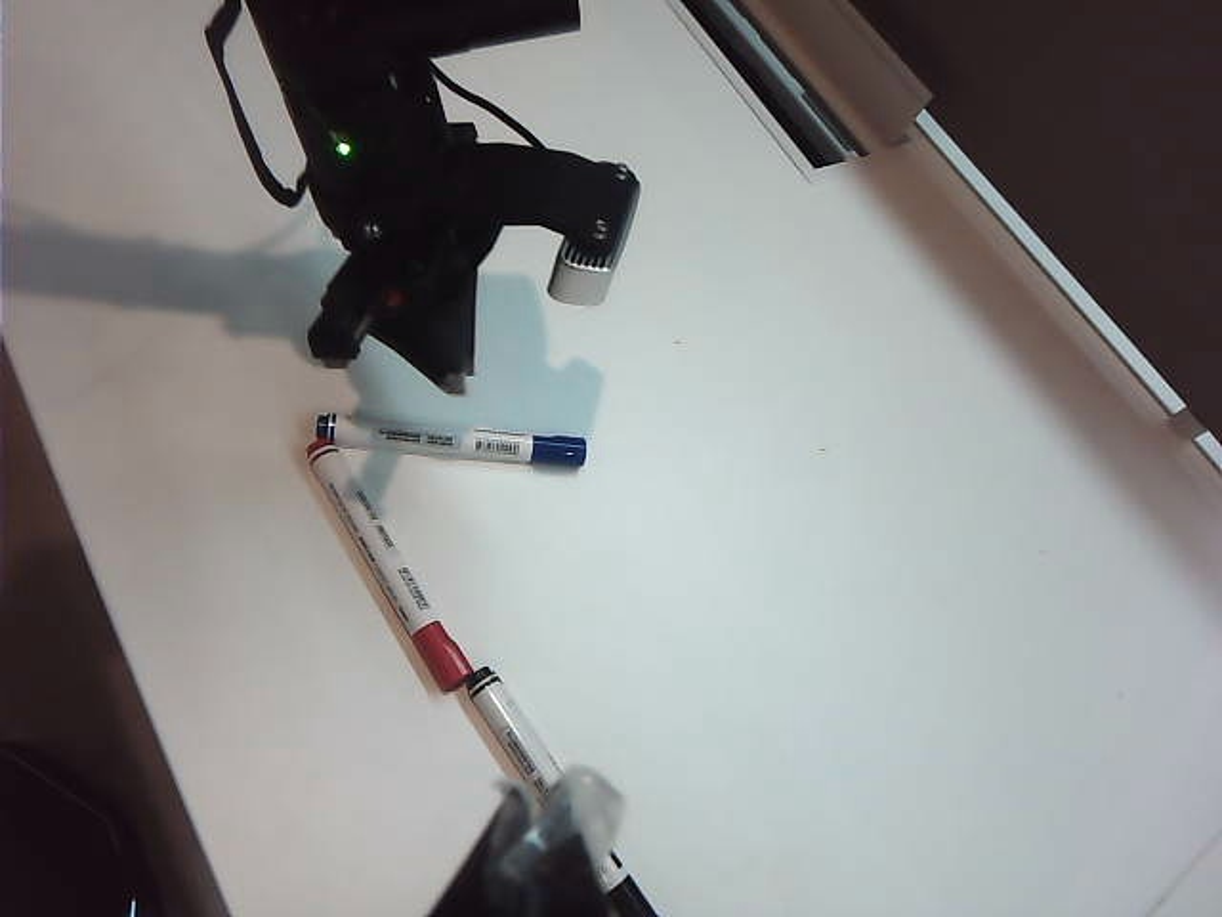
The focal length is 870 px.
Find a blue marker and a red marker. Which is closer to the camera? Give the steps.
Blue marker: at (478, 444), depth: about 48.2 cm
Red marker: at (401, 587), depth: about 42.1 cm
Depths: 42.1 < 48.2
Answer: red marker
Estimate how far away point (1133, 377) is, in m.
0.690
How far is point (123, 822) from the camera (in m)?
0.985
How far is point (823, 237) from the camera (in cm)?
66.3
